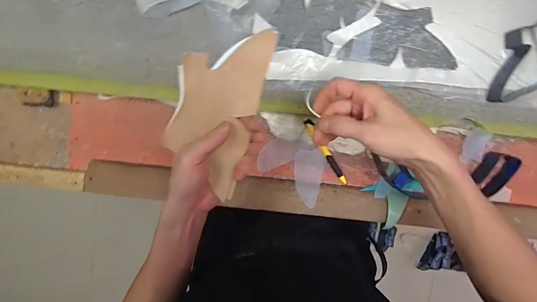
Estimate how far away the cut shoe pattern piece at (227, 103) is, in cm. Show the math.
Opposite edges: (270, 29), (220, 201)
True size: about 20.4 cm
Apparent size = sqrt((270 - 220)^2 + (201 - 29)^2) = 179 px
Focal length: about 340 px
Depth = focal length * true size / apparent size = 340 * 20.4 / 179 = 38.7 cm
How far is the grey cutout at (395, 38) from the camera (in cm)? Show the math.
Opposite edges: (347, 57), (457, 66)
True size: about 16.7 cm
Apparent size = sqrt((457 - 347)^2 + (66 - 57)^2) = 110 px
Depth = focal length * true size / apparent size = 340 * 16.7 / 110 = 51.6 cm
